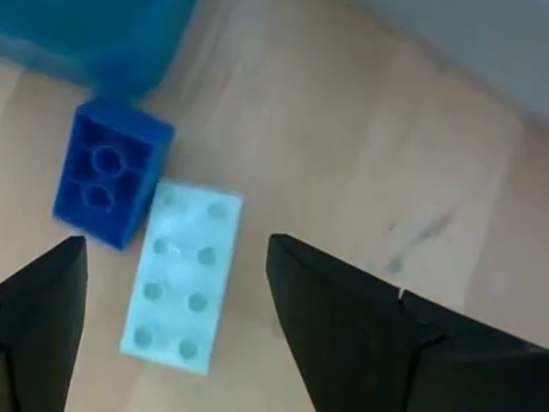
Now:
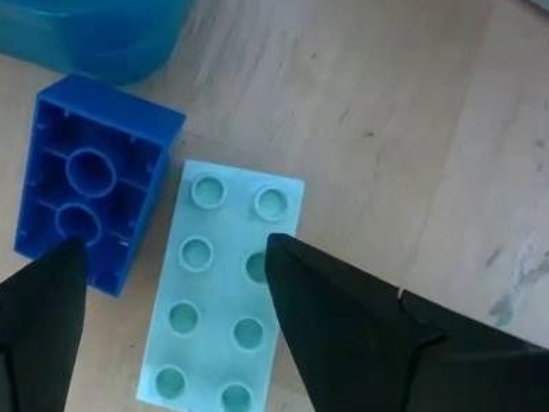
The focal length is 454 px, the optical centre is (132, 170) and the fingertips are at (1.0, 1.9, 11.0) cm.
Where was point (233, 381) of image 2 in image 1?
[187, 336]
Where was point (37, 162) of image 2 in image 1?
[72, 154]
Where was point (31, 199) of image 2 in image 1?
[67, 178]
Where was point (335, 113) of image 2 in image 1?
[279, 123]
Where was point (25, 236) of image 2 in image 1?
[61, 205]
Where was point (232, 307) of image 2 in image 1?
[187, 285]
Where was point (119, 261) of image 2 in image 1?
[124, 225]
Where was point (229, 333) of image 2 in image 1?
[185, 302]
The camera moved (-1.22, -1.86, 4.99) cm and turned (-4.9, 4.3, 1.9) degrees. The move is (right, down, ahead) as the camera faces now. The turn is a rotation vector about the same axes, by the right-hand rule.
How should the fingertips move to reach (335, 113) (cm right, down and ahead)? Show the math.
Same point in image 1: (279, 123)
Lens distortion: small
Without the rotation = (279, 123) rotated by (4.9, -4.3, -1.9) degrees = (242, 80)
Disparity in x = 242 − 335 = -93 px
Pixels from centre = 242 − 132 = 110 px
Depth = (focal length × move right − pixels from centre × move ahead) ÷ disparity = (454 × (-1.22) − 110 × 4.99) ÷ (-93) = (-553.88 − 548.9) ÷ (-93) = -1102.78 ÷ (-93) = 11.9 cm
Right of the camera = (x − centre x) × depth ÷ focal length = (335 − 132) × 11.9 ÷ 454 = 5.3 cm
Down from the camera = (y − centre y) × depth ÷ focal length = (113 − 170) × 11.9 ÷ 454 = -1.5 cm
From the fingertips = (right, down, depth) − fingertips = (5.3, -1.5, 11.9) − (1.0, 1.9, 11.0) = (4.3, -3.4, 0.9) cm
Between the fingers? no
